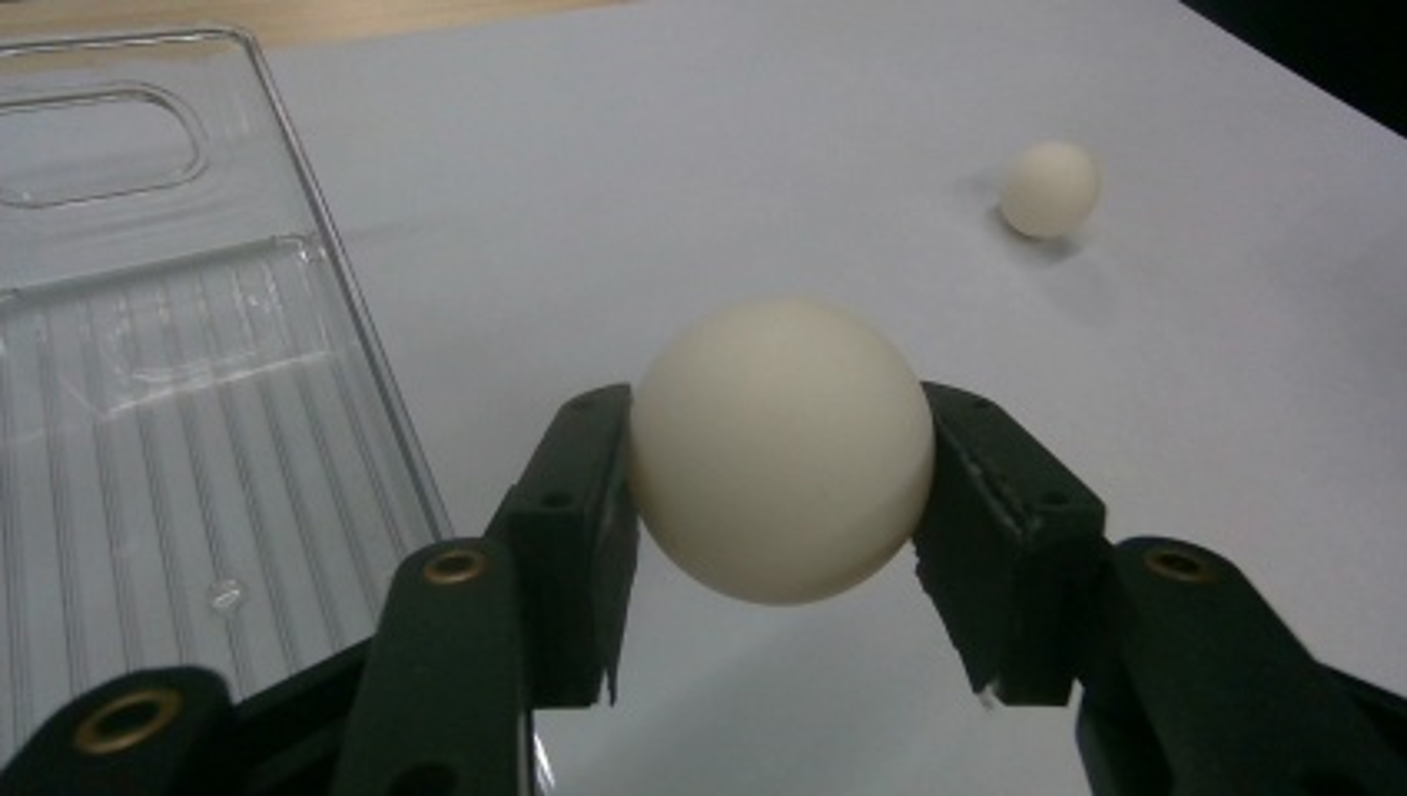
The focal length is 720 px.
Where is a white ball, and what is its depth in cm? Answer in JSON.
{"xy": [1053, 177], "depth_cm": 28.9}
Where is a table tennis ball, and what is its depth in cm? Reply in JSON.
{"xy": [778, 412], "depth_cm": 7.0}
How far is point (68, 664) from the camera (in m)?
0.161
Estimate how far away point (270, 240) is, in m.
0.240
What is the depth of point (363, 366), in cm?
21.9
